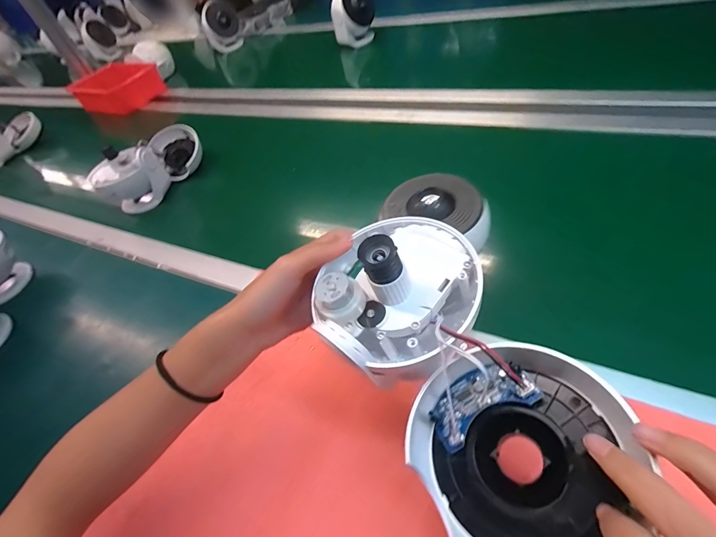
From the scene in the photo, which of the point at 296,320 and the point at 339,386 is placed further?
the point at 339,386

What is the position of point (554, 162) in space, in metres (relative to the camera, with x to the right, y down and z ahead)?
(0.325, -0.174, 0.583)

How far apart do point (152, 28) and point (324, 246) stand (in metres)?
2.06

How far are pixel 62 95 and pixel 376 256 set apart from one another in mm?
1687

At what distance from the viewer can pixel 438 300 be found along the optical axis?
237 mm

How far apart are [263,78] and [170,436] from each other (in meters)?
1.42

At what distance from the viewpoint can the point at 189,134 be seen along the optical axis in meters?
0.72

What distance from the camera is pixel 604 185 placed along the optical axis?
0.57 m

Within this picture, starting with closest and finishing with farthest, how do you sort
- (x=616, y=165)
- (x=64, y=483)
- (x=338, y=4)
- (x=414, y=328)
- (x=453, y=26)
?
1. (x=414, y=328)
2. (x=64, y=483)
3. (x=616, y=165)
4. (x=338, y=4)
5. (x=453, y=26)

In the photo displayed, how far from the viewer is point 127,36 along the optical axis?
1.62m

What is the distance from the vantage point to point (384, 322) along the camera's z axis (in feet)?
0.78

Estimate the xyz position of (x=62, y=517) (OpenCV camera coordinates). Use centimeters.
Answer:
(-21.4, 18.1, 25.7)

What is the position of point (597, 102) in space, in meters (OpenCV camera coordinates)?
(0.410, -0.285, 0.604)

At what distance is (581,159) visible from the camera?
0.57m

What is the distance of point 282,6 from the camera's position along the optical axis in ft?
4.39

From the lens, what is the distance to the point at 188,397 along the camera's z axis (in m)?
0.27

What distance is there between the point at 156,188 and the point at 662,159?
2.794 ft

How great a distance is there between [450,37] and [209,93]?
6.590 ft

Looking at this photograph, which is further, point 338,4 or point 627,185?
point 338,4

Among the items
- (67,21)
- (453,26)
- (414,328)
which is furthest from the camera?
(453,26)

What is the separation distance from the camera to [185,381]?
0.27m

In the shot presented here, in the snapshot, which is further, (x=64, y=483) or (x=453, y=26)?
(x=453, y=26)

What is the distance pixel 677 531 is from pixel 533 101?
659 millimetres
